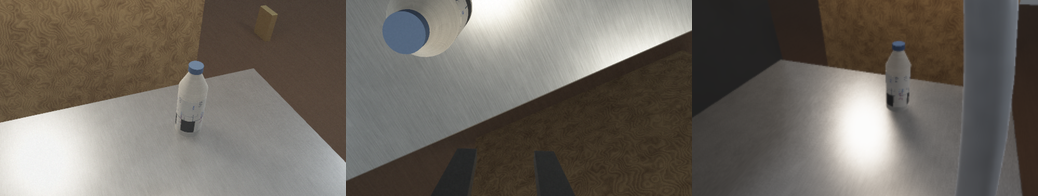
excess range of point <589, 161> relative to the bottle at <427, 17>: 63.7 cm
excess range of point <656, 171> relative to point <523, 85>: 31.5 cm
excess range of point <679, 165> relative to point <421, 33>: 50.8 cm
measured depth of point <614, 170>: 81.4 cm
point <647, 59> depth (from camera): 123.4 cm
